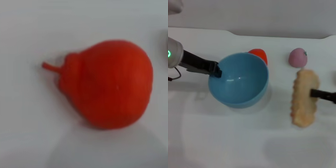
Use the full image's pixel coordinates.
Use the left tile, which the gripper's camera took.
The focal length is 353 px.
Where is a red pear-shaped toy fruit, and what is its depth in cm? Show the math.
Position in the image: (107, 82)
Edge pixels: (69, 100), (153, 70)
Apparent size = √((153 - 69)² + (100 - 70)²) = 89 px
Real size ≈ 8.2 cm
Depth = focal length · real size / apparent size = 353 · 8.2 / 89 = 32.5 cm
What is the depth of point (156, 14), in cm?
44.7
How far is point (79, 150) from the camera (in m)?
0.318
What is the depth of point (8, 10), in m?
0.355
